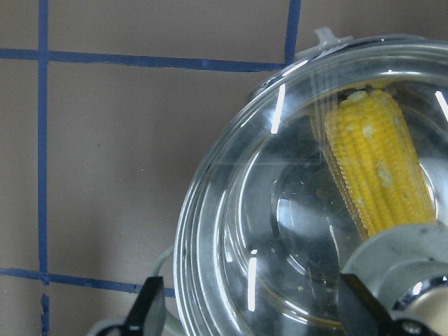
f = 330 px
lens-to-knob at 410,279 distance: 13.1 cm
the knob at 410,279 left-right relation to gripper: right
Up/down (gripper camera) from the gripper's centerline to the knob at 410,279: up
